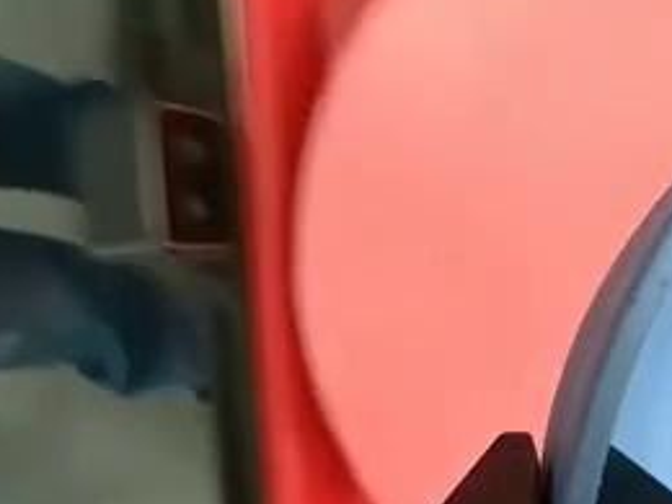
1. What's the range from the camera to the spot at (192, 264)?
Approximately 27.3cm.
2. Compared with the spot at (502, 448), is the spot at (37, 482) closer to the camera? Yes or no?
No.
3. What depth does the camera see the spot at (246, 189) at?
27.4cm, roughly.
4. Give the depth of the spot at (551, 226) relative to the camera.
Close to 24.9cm.
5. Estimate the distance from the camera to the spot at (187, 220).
25.7cm.
